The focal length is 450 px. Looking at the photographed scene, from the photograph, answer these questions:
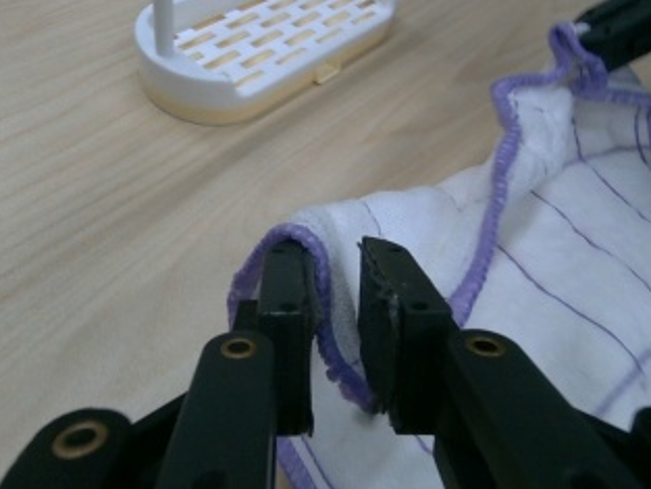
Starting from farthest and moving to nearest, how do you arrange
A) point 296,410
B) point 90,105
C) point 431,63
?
point 431,63 > point 90,105 > point 296,410

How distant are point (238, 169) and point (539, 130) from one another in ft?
0.431

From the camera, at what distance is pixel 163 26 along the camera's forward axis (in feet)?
0.572

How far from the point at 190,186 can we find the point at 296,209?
0.045m

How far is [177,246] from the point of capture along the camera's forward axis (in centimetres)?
16.7

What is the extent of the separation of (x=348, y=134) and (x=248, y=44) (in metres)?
0.068

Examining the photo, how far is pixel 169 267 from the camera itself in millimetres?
161

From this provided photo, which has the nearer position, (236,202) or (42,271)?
(42,271)

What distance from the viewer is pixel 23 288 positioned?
14.4 centimetres

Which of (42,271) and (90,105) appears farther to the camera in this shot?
(90,105)

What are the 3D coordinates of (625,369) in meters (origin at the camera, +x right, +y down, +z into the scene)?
(0.112, 0.047, 0.176)

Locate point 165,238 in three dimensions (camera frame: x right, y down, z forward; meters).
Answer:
(-0.061, -0.002, 0.167)

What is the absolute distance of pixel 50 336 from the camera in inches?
5.43

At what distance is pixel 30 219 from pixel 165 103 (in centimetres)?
7.7

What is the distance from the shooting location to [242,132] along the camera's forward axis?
207 mm

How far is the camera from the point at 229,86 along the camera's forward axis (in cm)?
19.1

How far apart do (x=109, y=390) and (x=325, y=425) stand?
6.7cm

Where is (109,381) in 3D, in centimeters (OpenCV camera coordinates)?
(-6.7, 4.3, 13.5)

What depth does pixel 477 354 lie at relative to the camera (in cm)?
6.9

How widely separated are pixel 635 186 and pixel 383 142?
135mm

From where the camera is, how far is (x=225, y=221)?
7.02 inches

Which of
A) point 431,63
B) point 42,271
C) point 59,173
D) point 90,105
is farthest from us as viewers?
point 431,63

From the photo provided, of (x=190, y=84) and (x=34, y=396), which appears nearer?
(x=34, y=396)
